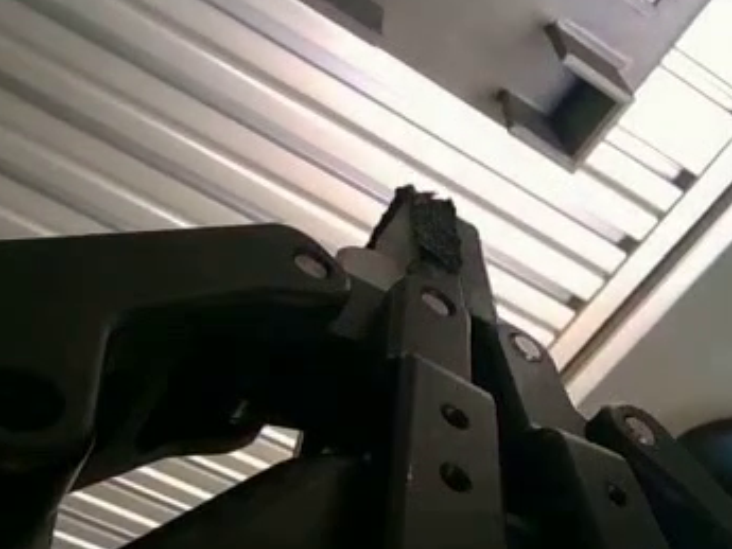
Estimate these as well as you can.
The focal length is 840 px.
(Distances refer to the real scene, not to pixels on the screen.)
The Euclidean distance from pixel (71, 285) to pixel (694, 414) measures 60.2 inches.
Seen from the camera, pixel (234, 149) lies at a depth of 14.7 inches.
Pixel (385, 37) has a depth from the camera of 13.3 inches.
